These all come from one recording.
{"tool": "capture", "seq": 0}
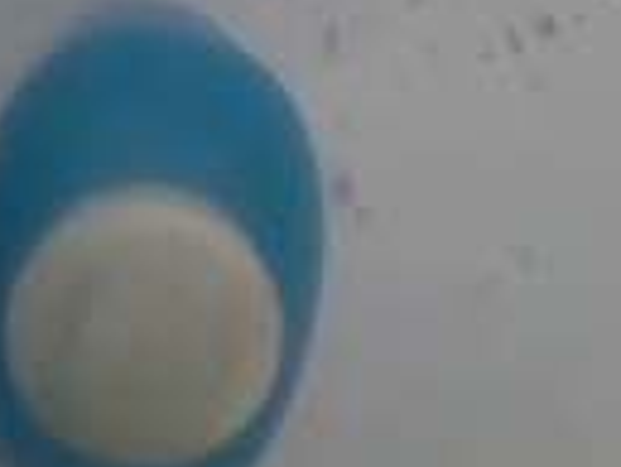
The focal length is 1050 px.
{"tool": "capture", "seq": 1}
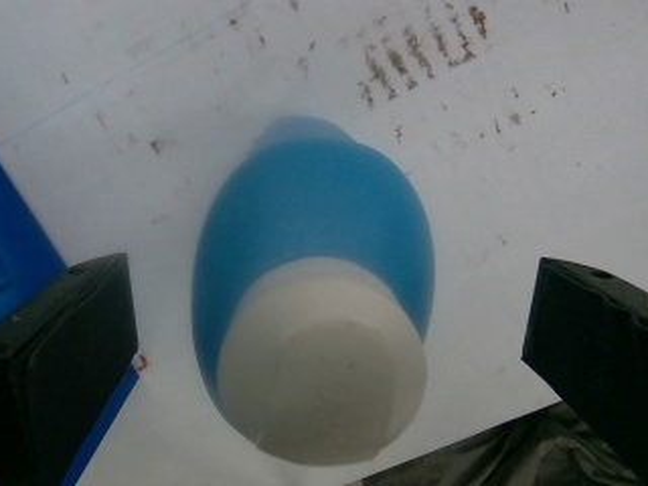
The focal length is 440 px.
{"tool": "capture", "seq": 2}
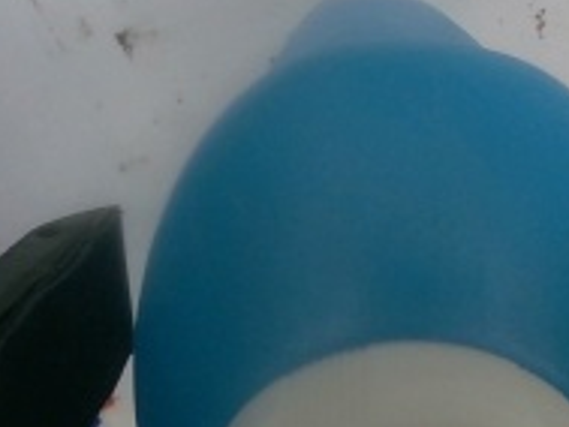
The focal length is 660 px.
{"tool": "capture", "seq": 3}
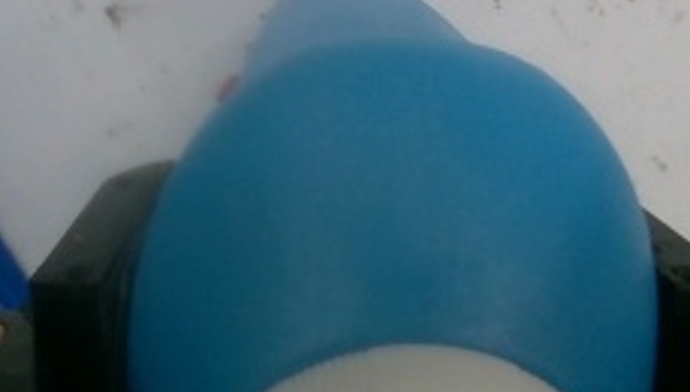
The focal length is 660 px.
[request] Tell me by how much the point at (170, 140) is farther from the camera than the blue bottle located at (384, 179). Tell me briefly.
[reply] 166 millimetres behind.
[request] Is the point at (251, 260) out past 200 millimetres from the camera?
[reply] No.
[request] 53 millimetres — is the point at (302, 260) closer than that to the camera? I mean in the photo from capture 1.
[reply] No.
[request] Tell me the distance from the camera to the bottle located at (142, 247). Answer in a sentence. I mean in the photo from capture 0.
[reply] The depth is 121 millimetres.
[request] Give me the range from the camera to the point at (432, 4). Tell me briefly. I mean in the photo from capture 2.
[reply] Roughly 201 millimetres from the viewpoint.
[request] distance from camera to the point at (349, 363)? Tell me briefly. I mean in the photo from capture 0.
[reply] About 328 millimetres.
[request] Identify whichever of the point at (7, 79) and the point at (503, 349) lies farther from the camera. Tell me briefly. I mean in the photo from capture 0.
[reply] The point at (503, 349).
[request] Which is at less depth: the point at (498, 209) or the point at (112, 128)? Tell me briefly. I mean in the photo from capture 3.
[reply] Going with the point at (498, 209).
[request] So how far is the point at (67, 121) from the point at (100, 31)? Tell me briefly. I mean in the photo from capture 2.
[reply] About 33 millimetres apart.
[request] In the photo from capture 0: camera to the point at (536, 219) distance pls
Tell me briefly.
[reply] 329 millimetres or so.
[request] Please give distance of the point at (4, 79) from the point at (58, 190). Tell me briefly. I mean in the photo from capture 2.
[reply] Best guess: 41 millimetres.
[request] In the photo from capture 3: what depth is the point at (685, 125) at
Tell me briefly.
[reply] Depth: 246 millimetres.
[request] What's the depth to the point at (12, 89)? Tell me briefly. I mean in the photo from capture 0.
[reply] Around 292 millimetres.
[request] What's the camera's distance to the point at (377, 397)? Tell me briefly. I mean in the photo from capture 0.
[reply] Roughly 333 millimetres.
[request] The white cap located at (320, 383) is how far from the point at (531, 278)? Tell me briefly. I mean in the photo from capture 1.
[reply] Somewhere around 243 millimetres.
